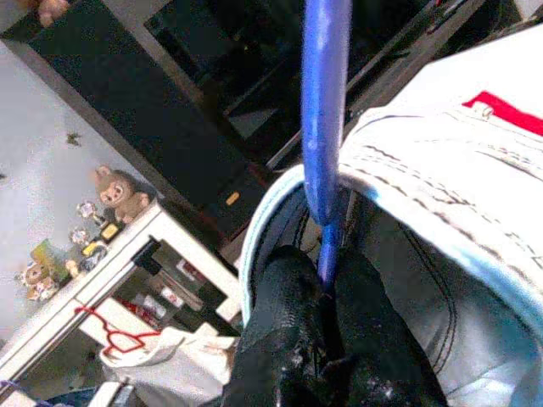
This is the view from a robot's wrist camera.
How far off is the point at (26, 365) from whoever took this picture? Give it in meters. Close to 0.974 meters.
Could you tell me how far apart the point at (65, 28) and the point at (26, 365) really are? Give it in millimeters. Best guess: 944 millimeters.
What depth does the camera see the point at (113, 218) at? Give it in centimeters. Looks like 108.1 centimeters.
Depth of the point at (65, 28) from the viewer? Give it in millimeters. Maybe 914 millimeters.
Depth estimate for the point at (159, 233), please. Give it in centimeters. Estimated at 98.9 centimeters.
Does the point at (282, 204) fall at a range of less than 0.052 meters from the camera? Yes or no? No
